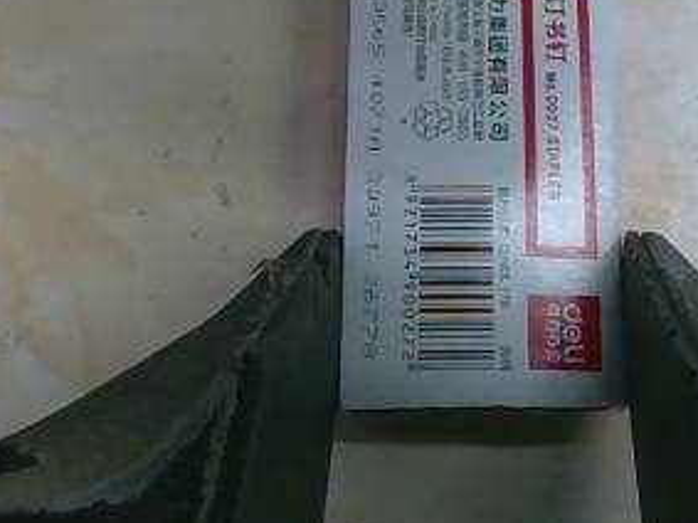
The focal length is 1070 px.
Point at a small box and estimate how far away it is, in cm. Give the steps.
Position in the image: (482, 326)
Endpoints: (349, 141), (615, 141)
Size in pixels = 615 - 349 = 266 px
True size ~ 3.7 cm
Distance from the camera = focal length * true size / size in pixels = 1070 * 3.7 / 266 = 14.9 cm
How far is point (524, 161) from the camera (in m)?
0.15
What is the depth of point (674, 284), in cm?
12.1
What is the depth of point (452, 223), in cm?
14.3
